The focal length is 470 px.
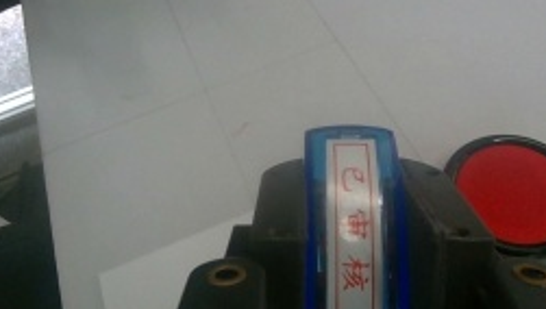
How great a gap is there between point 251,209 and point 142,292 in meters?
0.07

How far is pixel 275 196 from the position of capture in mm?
88

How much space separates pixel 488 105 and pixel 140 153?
0.676 feet

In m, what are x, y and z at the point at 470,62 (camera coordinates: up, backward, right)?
(0.057, -0.286, 0.123)

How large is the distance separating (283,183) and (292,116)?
0.633ft

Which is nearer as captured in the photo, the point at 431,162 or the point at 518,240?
the point at 518,240

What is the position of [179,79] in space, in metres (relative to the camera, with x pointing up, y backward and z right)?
(0.049, -0.316, -0.060)

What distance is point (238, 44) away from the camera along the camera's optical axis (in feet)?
1.07

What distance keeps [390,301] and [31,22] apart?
37.8 centimetres

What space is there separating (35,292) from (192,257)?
9.3cm

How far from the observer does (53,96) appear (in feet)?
1.07

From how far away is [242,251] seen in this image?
7.9cm

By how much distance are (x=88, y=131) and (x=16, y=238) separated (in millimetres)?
82

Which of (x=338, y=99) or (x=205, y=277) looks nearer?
(x=205, y=277)

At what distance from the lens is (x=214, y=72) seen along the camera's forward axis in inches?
12.39

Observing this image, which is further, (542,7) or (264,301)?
(542,7)

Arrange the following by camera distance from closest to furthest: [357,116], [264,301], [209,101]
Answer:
[264,301]
[357,116]
[209,101]

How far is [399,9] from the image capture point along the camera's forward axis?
12.63 inches

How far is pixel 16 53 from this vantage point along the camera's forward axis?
4.873 ft

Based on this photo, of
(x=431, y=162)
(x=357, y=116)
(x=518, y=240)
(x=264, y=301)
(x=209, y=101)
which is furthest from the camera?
(x=209, y=101)

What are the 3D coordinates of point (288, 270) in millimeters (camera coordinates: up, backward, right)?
(-18, -74, 3)

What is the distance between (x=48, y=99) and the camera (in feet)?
1.07

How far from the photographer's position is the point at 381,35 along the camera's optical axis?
0.31m
